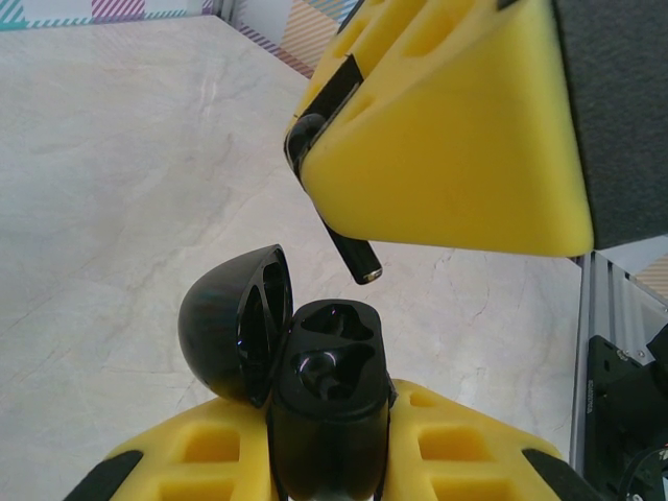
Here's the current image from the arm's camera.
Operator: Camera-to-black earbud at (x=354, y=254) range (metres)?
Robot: 0.08
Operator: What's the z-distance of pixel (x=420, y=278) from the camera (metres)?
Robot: 0.43
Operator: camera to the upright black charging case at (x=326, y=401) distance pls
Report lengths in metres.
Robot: 0.06
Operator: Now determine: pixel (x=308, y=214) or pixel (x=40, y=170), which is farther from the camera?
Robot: pixel (x=308, y=214)
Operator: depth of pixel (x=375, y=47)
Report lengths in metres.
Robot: 0.08
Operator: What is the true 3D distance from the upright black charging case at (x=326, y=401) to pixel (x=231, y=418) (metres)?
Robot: 0.02
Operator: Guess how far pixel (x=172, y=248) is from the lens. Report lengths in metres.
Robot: 0.34
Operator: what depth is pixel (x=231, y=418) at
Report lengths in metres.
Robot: 0.07
